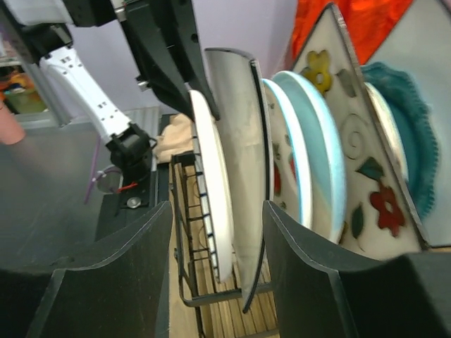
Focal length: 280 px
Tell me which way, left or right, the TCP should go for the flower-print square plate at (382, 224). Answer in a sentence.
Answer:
The lateral correction needed for the flower-print square plate at (382, 224) is to the right.
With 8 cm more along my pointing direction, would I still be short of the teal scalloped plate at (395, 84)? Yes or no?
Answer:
yes
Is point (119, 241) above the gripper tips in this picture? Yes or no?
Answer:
No.
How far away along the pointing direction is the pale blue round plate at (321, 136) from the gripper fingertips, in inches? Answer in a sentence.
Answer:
The pale blue round plate at (321, 136) lies ahead of the gripper tips, along the gripper axis, by 2.9 in.
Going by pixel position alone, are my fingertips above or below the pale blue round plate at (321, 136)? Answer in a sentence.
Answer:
In the image, the fingertips are below the pale blue round plate at (321, 136).
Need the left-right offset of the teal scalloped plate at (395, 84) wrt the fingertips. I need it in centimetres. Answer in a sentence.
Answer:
The lateral offset of the teal scalloped plate at (395, 84) from the gripper fingertips is 16.5 cm right.
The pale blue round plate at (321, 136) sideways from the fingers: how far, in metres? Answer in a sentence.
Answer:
The lateral offset of the pale blue round plate at (321, 136) from the gripper fingertips is 0.079 m right.
